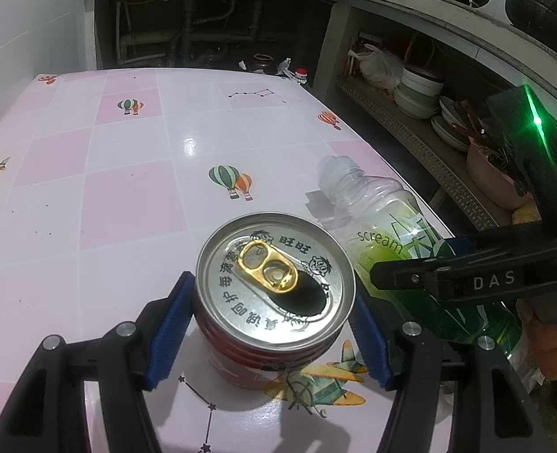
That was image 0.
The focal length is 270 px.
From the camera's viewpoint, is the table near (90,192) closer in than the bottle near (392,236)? No
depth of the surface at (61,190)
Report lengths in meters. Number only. 0.203
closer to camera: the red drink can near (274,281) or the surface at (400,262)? red drink can near (274,281)
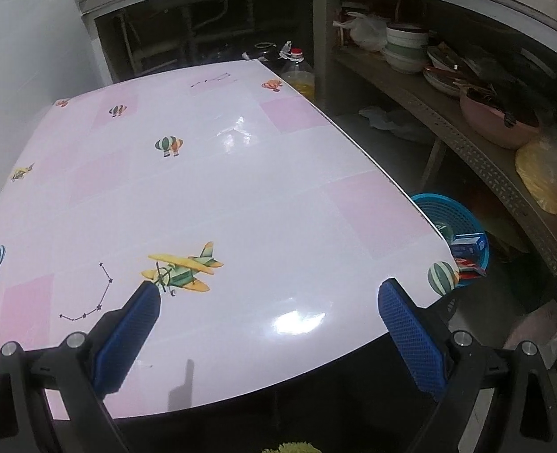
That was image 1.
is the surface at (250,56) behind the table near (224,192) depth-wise Yes
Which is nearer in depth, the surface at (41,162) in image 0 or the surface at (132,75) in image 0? surface at (41,162) in image 0
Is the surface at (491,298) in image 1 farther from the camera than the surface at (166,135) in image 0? Yes
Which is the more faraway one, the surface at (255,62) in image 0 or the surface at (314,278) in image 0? surface at (255,62) in image 0
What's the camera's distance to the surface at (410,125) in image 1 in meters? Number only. 1.054
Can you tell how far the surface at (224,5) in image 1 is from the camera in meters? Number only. 1.075
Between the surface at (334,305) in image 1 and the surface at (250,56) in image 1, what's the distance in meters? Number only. 1.296
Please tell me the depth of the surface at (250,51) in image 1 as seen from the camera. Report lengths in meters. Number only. 1.143
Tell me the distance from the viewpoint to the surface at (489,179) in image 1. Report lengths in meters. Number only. 0.475
